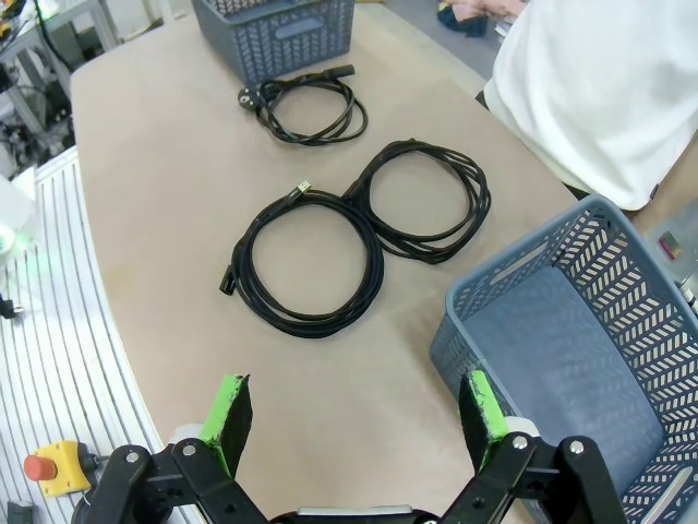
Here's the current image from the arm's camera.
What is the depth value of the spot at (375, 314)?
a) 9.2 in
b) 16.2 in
b
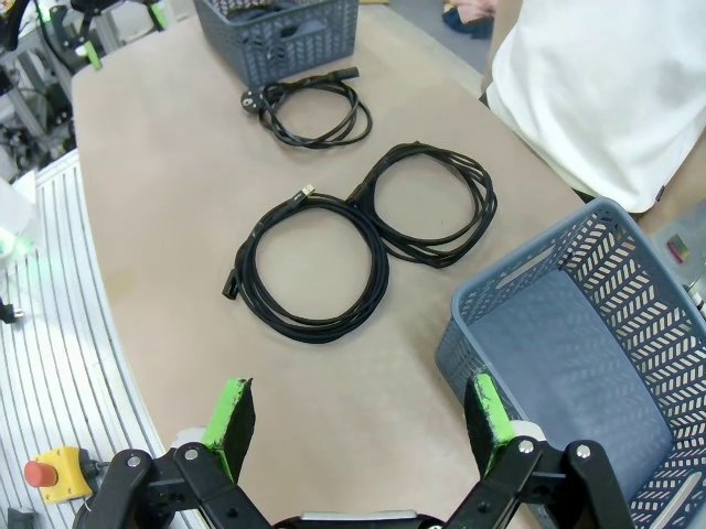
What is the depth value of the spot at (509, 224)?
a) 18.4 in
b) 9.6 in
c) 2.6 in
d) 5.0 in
a
